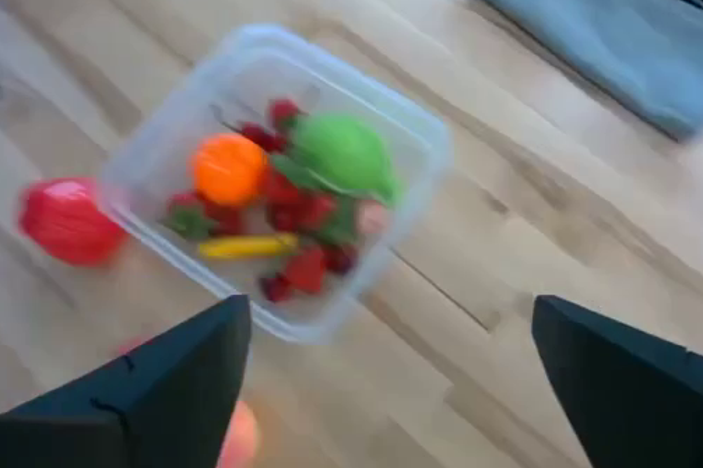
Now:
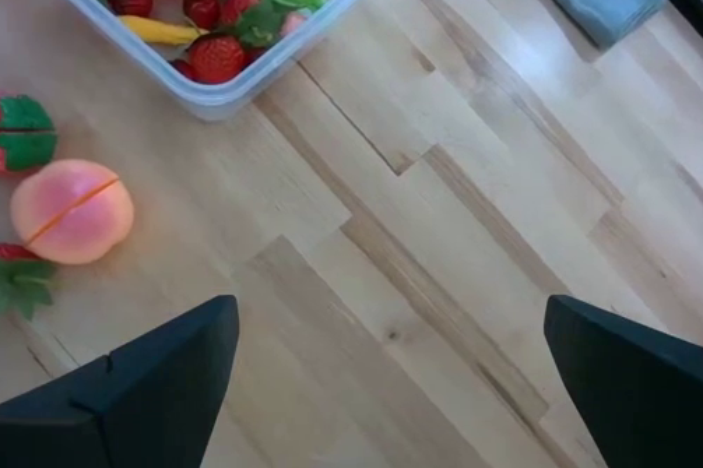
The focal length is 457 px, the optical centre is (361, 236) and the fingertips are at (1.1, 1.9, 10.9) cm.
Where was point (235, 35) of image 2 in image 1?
[318, 238]
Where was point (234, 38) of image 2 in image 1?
[317, 244]
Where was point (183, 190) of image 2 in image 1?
[297, 394]
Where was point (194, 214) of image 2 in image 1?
[310, 413]
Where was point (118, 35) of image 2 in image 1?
[221, 294]
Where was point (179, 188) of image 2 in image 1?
[294, 392]
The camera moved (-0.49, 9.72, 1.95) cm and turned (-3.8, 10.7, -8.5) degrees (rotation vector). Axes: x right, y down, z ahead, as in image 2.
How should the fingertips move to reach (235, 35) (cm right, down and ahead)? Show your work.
Match in image 1: (318, 238)
Lens distortion: small
Corrected for the turn = (318, 238) rotated by (3.8, -10.7, 8.5) degrees = (232, 194)
Parallax in y = 194 - 35 = 159 px
Pixels from centre = 194 - 236 = -42 px
Depth = (focal length * move down - pixels from centre * move ahead) / parallax = (457 * 9.72 - (-42) * 1.95) / 159 = (4442.04 - (-81.9)) / 159 = 4523.94 / 159 = 28.5 cm
Right of the camera = (x - centre x) * depth / focal length = (235 - 361) * 28.5 / 457 = -7.9 cm
Down from the camera = (y - centre y) * depth / focal length = (35 - 236) * 28.5 / 457 = -12.5 cm
From the fingertips = (right, down, depth) - fingertips = (-7.9, -12.5, 28.5) - (1.1, 1.9, 10.9) = (-9.0, -14.4, 17.6) cm
If I closed now, would that point be between the fingertips? no
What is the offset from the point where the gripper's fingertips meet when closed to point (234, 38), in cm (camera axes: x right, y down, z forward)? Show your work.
Match in image 1: (317, 244)
Lens distortion: small
Corrected for the turn = (317, 244) rotated by (3.8, -10.7, 8.5) degrees = (230, 200)
Parallax in y = 200 - 38 = 162 px
Pixels from centre = 200 - 236 = -36 px
Depth = (focal length * move down - pixels from centre * move ahead) / parallax = (457 * 9.72 - (-36) * 1.95) / 162 = (4442.04 - (-70.2)) / 162 = 4512.24 / 162 = 27.9 cm
Right of the camera ~ -7.8 cm
Down from the camera ~ -12.2 cm
From the fingertips = (right, down, depth) - fingertips = (-7.8, -12.2, 27.9) - (1.1, 1.9, 10.9) = (-8.9, -14.1, 17.0) cm
If I closed now, would that point be between the fingertips? no
